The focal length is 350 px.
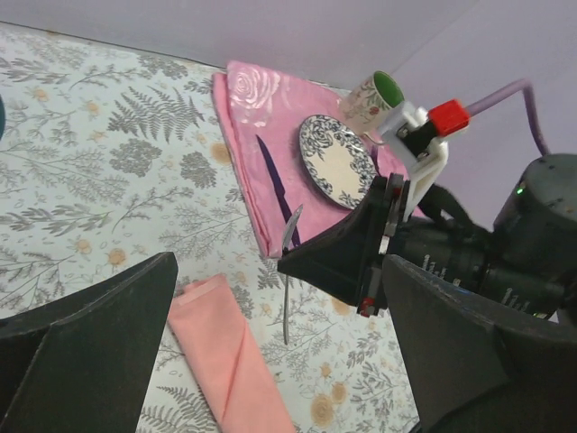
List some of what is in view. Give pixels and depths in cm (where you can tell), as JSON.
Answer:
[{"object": "purple knife", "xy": [275, 185], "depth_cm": 60.6}, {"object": "spoon", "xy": [288, 280]}]

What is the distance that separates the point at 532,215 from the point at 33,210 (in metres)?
0.449

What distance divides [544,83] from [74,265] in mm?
868

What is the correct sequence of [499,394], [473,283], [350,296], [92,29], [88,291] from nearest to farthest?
1. [499,394]
2. [88,291]
3. [473,283]
4. [350,296]
5. [92,29]

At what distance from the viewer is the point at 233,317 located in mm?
447

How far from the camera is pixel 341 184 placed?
70.9 centimetres

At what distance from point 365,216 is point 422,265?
5.3 centimetres

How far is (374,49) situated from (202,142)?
1.639ft

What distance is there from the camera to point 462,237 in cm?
24.9

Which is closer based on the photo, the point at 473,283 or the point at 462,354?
the point at 462,354

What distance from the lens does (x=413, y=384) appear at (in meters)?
0.116

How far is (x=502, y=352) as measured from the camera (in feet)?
0.229

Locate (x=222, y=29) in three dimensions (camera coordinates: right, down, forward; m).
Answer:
(-0.099, -0.319, 0.589)

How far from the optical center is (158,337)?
133 millimetres

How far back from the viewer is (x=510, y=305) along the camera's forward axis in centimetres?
23.7

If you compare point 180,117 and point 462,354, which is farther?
point 180,117

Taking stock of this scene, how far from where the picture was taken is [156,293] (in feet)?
0.424

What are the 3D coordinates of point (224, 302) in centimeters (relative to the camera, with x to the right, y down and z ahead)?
(-7.2, 10.4, 44.4)
